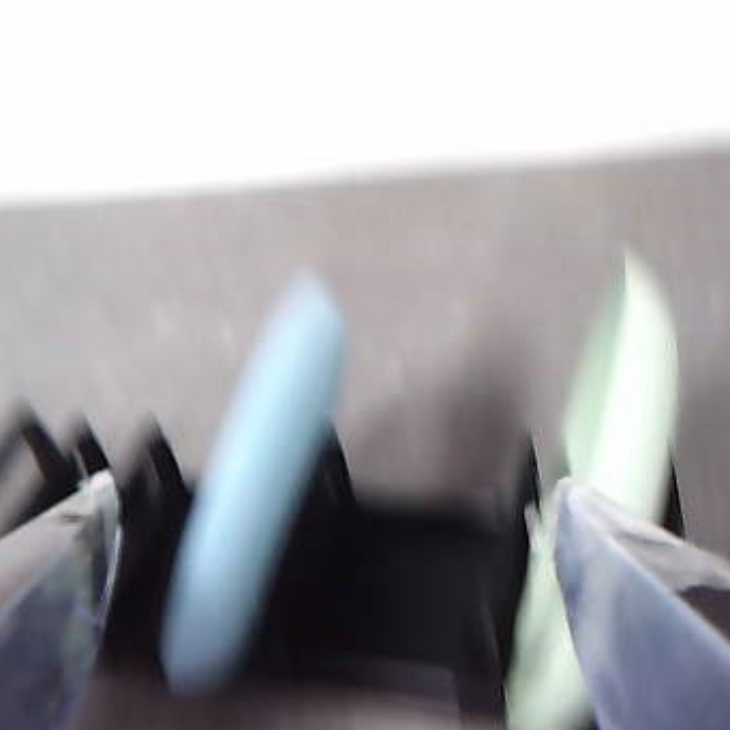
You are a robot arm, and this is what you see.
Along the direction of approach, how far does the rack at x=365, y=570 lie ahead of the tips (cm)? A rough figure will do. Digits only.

33

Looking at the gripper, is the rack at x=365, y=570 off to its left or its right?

right

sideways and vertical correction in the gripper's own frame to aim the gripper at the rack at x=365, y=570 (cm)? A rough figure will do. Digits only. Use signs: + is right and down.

(2, 25)

